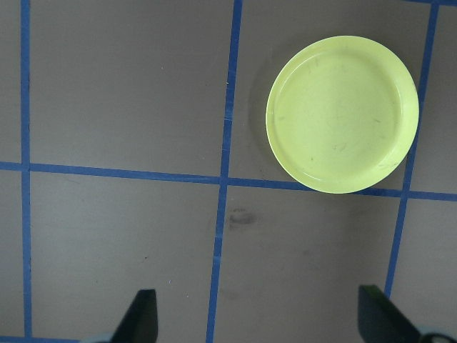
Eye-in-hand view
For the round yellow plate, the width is 18.4 centimetres.
